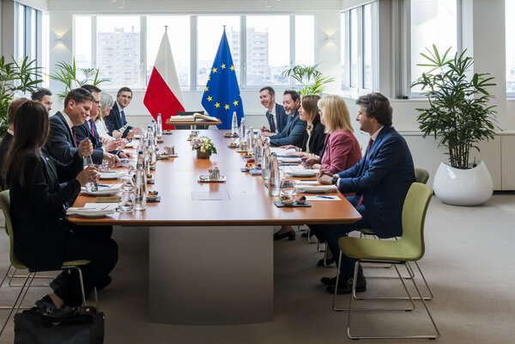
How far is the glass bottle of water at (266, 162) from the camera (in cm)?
516.4
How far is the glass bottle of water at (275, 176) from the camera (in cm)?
455.5
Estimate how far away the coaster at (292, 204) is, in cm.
414.5
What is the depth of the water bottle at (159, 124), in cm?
869.9
